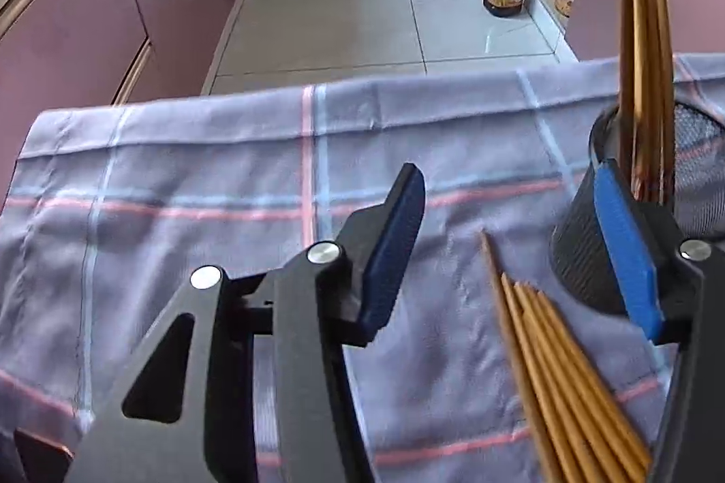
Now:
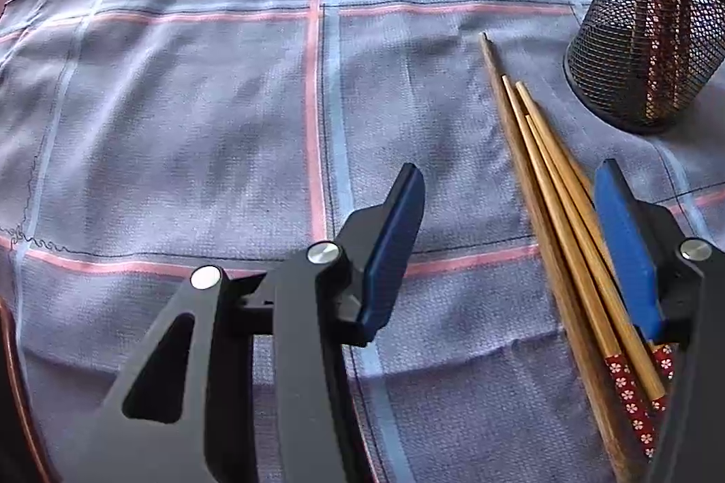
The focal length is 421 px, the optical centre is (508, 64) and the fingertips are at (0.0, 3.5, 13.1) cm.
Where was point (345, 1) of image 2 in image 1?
[335, 197]
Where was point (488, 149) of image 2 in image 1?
[476, 351]
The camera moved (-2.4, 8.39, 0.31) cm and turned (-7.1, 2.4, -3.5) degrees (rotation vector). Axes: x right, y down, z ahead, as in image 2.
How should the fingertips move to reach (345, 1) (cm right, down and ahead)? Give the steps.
Match in image 1: (335, 197)
Lens distortion: too large to triangulate
Depth ≈ 23.6 cm
Right of the camera ≈ -9.7 cm
Down from the camera ≈ -3.8 cm
From the fingertips = (right, down, depth) - fingertips = (-9.7, -3.8, 23.6) - (0.0, 3.5, 13.1) = (-9.7, -7.3, 10.5) cm
If I closed now, would that point be between the fingertips? no
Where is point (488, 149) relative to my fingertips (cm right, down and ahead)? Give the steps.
Match in image 1: (476, 351)
Lens distortion: too large to triangulate
Depth ≈ 19.1 cm
Right of the camera = (x - centre x) · depth / focal length = (488 - 508) · 19.1 / 421 = -0.9 cm
Down from the camera = (y - centre y) · depth / focal length = (149 - 64) · 19.1 / 421 = 3.9 cm
From the fingertips = (right, down, depth) - fingertips = (-0.9, 3.9, 19.1) - (0.0, 3.5, 13.1) = (-0.9, 0.4, 6.0) cm
If I closed now, would that point be between the fingertips? no
